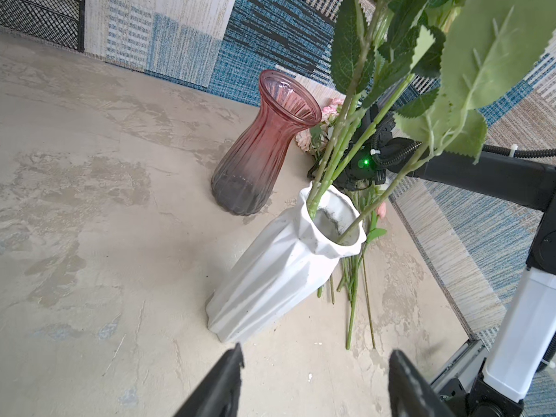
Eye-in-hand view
(1) what sideways move puts the gripper in line with the white faceted vase at [279, 268]? (in inches)
Solution: Left: 1.2 inches
(2) how much further does the gripper need to advance to be level with the white faceted vase at [279, 268]
(in inches)
Solution: Roughly 5.1 inches
